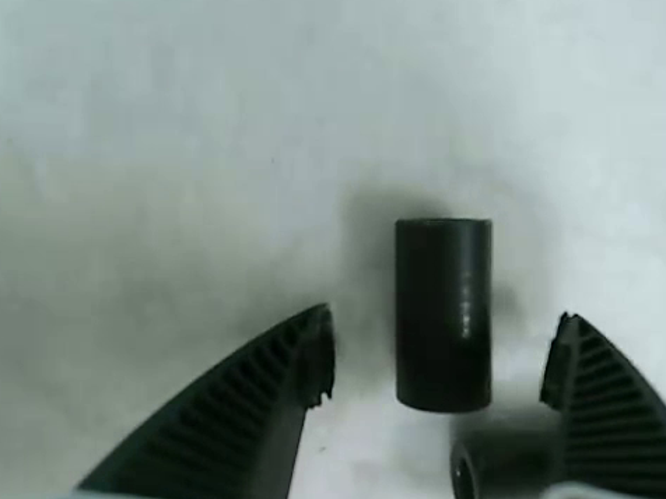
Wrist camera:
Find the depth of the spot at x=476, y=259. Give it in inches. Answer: About 5 inches
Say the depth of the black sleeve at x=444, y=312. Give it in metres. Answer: About 0.12 metres
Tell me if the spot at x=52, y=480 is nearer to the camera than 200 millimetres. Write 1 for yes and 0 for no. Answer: 1
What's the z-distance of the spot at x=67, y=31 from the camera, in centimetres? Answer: About 12 centimetres
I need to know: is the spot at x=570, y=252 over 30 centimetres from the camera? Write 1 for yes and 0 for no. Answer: 0
